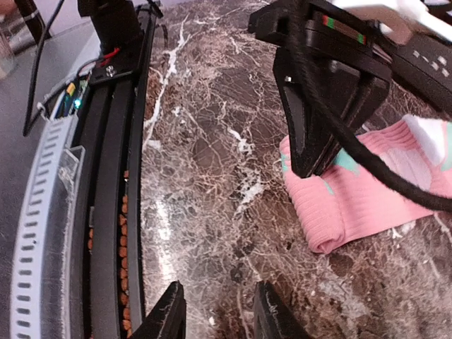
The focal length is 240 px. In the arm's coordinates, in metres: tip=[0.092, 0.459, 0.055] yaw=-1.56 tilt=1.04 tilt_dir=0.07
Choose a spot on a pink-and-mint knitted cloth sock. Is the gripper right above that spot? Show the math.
Pink-and-mint knitted cloth sock: at (344, 206)
Spot straight below the gripper: (227, 298)
Offset right in the image ≈ 0.080 m
Offset up in the image ≈ 0.051 m
Image right, in the arm's axes = (cos(yaw), sin(yaw)) = (cos(-1.56), sin(-1.56)) = (0.011, -1.000)
Image up, in the arm's axes = (-sin(yaw), cos(yaw)) = (1.000, 0.011)
Move = offset right · image right + offset up · image up = 0.080 · (0.011, -1.000) + 0.051 · (1.000, 0.011) = (0.052, -0.079) m
New position = tip + move = (0.092, 0.459) + (0.052, -0.079) = (0.144, 0.380) m
Length of the move = √(0.052² + (-0.079)²) = 0.095 m
Lined up (within 0.02 m)? 0.095 ≥ 0.02, so no
